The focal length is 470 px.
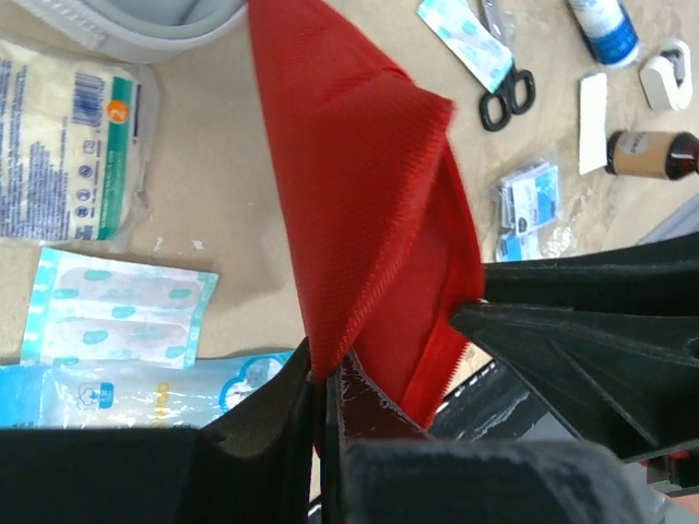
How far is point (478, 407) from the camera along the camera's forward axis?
453 millimetres

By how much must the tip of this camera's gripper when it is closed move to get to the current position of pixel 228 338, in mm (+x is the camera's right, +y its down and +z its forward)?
(-70, 22, 149)

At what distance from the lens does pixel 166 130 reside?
248mm

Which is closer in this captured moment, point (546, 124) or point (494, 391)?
point (546, 124)

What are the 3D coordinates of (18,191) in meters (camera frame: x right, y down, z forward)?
(-0.149, -0.032, 0.210)

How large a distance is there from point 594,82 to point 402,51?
21.8 cm

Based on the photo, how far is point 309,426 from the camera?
3.64 inches

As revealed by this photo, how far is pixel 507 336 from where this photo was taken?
165mm

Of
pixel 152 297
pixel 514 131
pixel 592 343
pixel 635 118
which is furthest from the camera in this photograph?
pixel 635 118

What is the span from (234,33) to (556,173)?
0.280 metres

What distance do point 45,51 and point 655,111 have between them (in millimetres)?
555

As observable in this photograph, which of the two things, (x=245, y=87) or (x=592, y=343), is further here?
(x=245, y=87)

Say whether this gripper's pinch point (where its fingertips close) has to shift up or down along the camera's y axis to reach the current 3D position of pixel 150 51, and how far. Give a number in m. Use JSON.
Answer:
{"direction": "up", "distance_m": 0.114}

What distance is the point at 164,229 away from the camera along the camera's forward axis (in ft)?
0.852

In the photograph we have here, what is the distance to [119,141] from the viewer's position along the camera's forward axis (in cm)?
22.4

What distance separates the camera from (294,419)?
0.083 meters

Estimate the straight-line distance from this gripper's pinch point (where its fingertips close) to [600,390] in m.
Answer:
0.094

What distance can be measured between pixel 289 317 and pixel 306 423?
0.230m

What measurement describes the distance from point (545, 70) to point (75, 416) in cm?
42.1

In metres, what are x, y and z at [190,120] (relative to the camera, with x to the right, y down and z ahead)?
(-0.085, -0.076, 0.253)

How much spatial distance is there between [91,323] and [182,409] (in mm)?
72

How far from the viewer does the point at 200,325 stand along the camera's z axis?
0.282 meters

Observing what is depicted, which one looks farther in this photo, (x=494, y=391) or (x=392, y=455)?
(x=494, y=391)

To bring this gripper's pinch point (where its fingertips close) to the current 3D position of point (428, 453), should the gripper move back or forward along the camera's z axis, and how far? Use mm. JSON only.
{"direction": "back", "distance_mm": 114}

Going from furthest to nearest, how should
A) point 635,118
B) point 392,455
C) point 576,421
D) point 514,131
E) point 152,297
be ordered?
point 635,118 > point 514,131 > point 152,297 > point 576,421 > point 392,455

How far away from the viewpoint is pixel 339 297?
106 millimetres

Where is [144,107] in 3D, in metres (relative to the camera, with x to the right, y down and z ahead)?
(-0.101, -0.076, 0.231)
